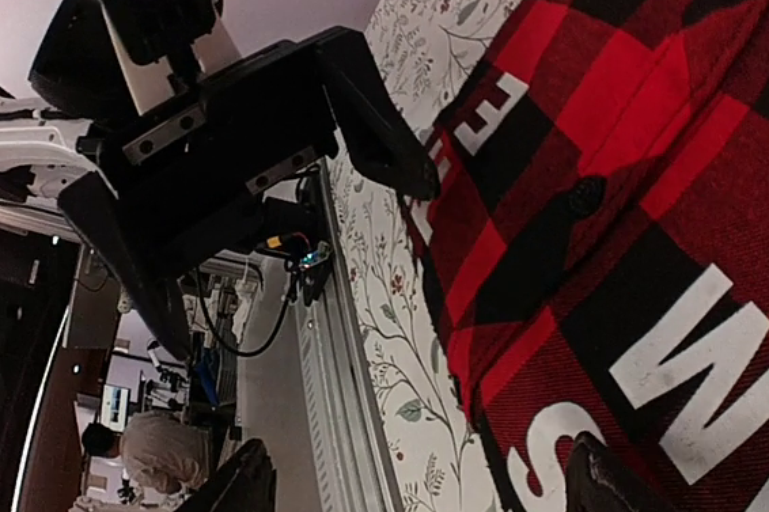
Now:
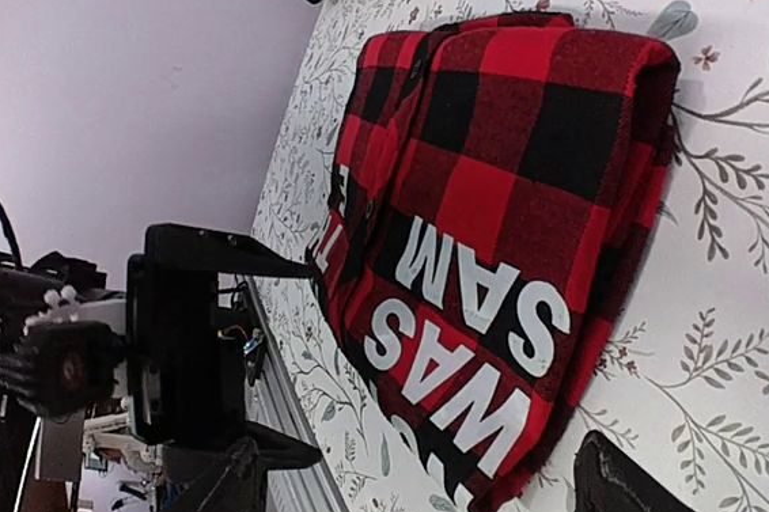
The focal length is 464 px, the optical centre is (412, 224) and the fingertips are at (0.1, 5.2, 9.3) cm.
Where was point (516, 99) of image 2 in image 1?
out of view
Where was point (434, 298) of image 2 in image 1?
[688, 459]
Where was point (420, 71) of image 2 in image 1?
out of view
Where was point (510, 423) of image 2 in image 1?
out of view
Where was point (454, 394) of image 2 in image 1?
out of view
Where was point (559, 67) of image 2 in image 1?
out of view
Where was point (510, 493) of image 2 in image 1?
out of view
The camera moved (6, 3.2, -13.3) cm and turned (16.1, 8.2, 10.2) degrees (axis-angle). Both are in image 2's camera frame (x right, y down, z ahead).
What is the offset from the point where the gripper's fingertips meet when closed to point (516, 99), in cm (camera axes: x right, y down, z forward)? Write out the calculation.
Same point in image 1: out of view, so can't triangulate
Depth by eye ~ 18.1 cm
Right of the camera ~ 4.2 cm
Down from the camera ~ -5.1 cm
From the fingertips = (right, down, depth) - fingertips = (4.2, -5.1, 18.1) - (0.1, 5.2, 9.3) = (4.1, -10.3, 8.8) cm
Between the fingers? no
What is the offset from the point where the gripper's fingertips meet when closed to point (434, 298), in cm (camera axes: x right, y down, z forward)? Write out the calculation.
Same point in image 1: (688, 459)
Lens distortion: too large to triangulate
Depth by eye ~ 21.5 cm
Right of the camera = (x - centre x) * depth / focal length = (434 - 412) * 21.5 / 464 = 1.0 cm
Down from the camera = (y - centre y) * depth / focal length = (298 - 224) * 21.5 / 464 = 3.4 cm
From the fingertips = (right, down, depth) - fingertips = (1.0, 3.4, 21.5) - (0.1, 5.2, 9.3) = (0.9, -1.8, 12.2) cm
Between the fingers? no
